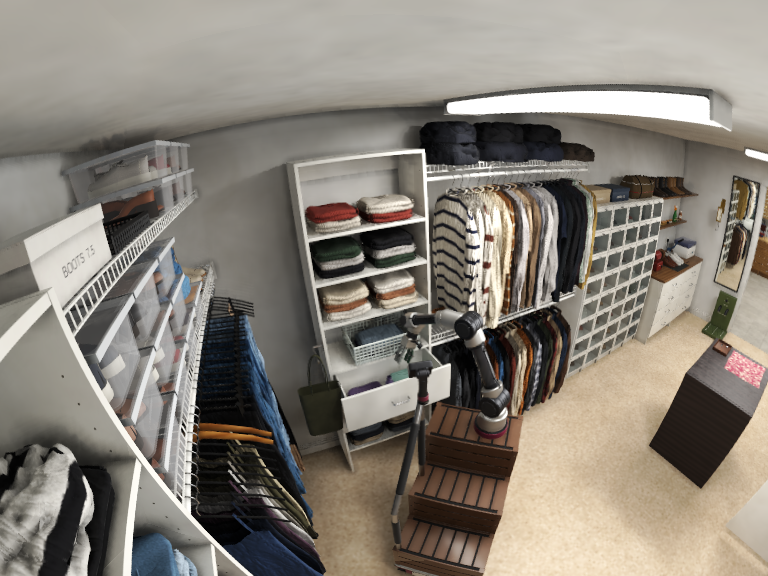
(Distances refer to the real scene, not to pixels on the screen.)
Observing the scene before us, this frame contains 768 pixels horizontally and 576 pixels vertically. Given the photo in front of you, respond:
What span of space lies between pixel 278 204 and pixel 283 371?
1.103 meters

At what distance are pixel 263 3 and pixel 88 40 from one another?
0.620ft

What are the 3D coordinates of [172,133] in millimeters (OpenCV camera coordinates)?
(-943, -689, 1248)

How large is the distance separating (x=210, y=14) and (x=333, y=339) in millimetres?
2132

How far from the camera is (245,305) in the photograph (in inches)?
70.04

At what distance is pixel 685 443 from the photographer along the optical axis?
177.1 cm

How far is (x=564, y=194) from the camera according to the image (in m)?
2.011

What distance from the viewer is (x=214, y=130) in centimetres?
154.0

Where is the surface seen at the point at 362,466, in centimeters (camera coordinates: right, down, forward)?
(-16.7, 138.2, 245.4)

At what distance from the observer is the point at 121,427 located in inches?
14.89

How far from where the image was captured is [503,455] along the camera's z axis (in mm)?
1549

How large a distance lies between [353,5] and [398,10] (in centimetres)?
6.1

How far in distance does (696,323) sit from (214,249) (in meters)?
5.662

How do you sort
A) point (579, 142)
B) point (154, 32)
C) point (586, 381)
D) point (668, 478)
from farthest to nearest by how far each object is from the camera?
point (586, 381)
point (579, 142)
point (668, 478)
point (154, 32)

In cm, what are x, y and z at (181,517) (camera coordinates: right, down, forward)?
(-37.2, 42.1, 46.6)

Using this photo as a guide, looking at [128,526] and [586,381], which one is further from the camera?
[586,381]

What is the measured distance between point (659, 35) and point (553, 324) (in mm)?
2540

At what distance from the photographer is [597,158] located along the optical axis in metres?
2.619

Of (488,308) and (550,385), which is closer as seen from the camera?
(488,308)

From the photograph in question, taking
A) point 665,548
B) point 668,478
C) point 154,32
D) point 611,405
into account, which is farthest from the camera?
point 611,405

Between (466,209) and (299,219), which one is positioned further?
(466,209)

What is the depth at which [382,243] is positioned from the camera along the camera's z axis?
1.833 metres

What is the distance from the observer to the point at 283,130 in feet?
5.516
